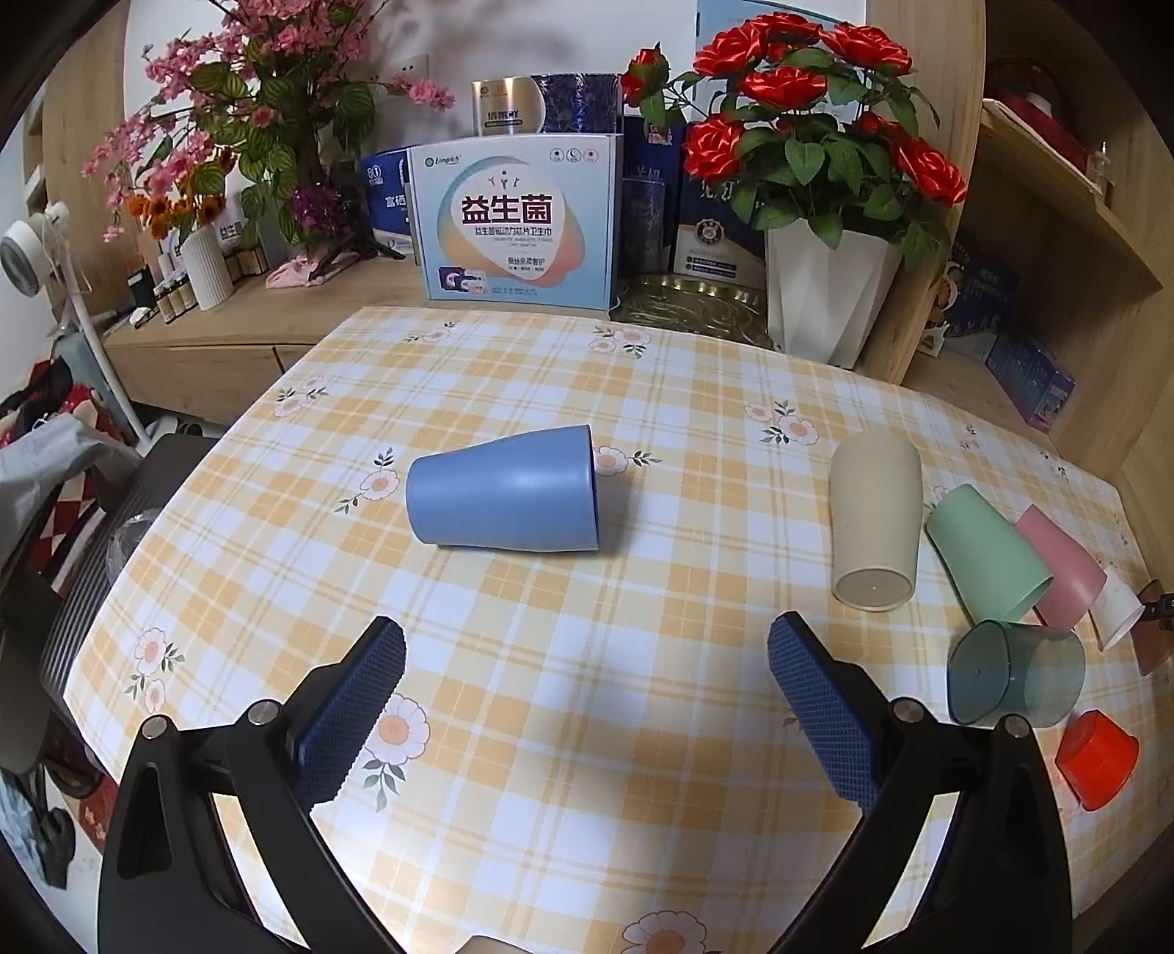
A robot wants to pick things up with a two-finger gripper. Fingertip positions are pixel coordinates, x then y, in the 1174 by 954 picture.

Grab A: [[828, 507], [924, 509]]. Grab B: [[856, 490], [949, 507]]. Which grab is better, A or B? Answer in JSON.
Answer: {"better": "A", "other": "finger_hits_object"}

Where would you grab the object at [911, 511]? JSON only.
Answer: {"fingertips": [[827, 506], [925, 533]]}

